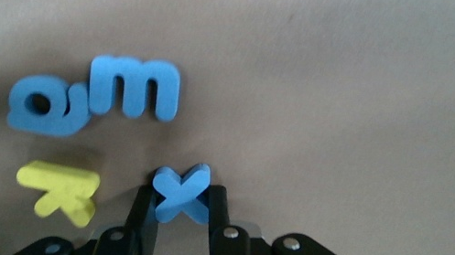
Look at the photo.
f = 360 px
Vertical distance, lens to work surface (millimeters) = 151
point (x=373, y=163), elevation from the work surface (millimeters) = 0
